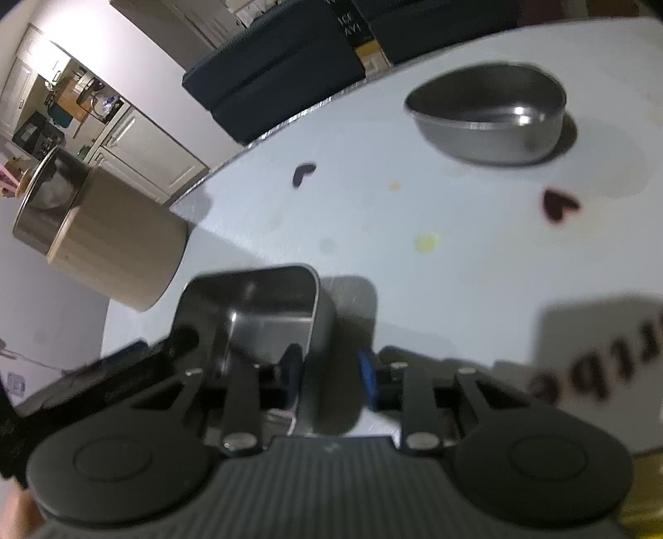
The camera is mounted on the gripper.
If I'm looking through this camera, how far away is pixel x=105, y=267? 261 mm
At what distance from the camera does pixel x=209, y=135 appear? 1719 mm
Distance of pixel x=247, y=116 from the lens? 613 mm
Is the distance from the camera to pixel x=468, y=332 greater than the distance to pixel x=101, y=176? Nope
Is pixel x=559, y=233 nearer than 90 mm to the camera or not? Nope
